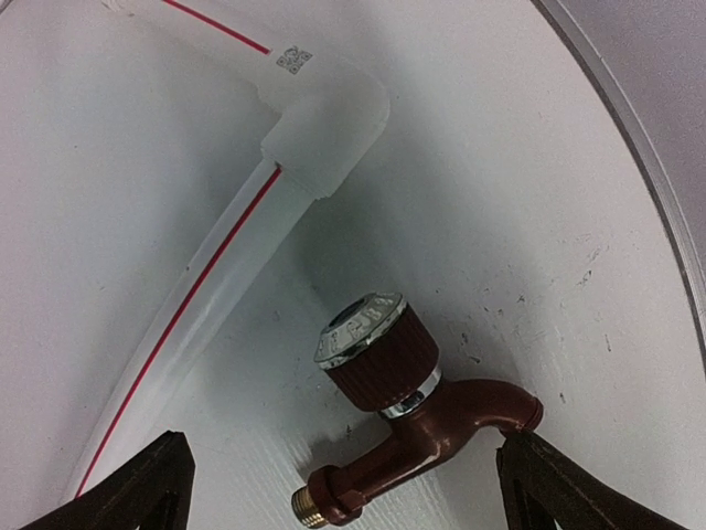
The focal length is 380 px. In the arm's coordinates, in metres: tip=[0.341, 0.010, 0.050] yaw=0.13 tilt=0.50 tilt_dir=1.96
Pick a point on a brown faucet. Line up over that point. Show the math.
Brown faucet: at (376, 352)
Going straight down, the gripper lands at: (364, 414)
Offset right in the picture ≈ 0.005 m
Offset up in the picture ≈ 0.024 m
Picture right, in the arm's axes = (cos(yaw), sin(yaw)) = (cos(0.13), sin(0.13)) = (0.992, 0.130)
Picture up, in the arm's axes = (-sin(yaw), cos(yaw)) = (-0.130, 0.992)
Move = offset right * picture right + offset up * picture up = 0.005 * (0.992, 0.130) + 0.024 * (-0.130, 0.992) = (0.002, 0.024) m
Target = tip + move = (0.341, 0.010) + (0.002, 0.024) = (0.343, 0.034) m
Length of the move = sqrt(0.002^2 + 0.024^2) = 0.024 m
Lined up already (within 0.02 m)? 0.024 >= 0.02, so no
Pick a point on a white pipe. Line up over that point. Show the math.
White pipe: at (334, 107)
Going straight down, the gripper lands at: (364, 414)
Offset right in the picture ≈ -0.010 m
Offset up in the picture ≈ 0.109 m
Picture right, in the arm's axes = (cos(yaw), sin(yaw)) = (cos(0.13), sin(0.13)) = (0.992, 0.130)
Picture up, in the arm's axes = (-sin(yaw), cos(yaw)) = (-0.130, 0.992)
Move = offset right * picture right + offset up * picture up = -0.010 * (0.992, 0.130) + 0.109 * (-0.130, 0.992) = (-0.024, 0.107) m
Target = tip + move = (0.341, 0.010) + (-0.024, 0.107) = (0.317, 0.117) m
Length of the move = sqrt((-0.024)^2 + 0.107^2) = 0.110 m
Lined up already (within 0.02 m)? 0.110 >= 0.02, so no
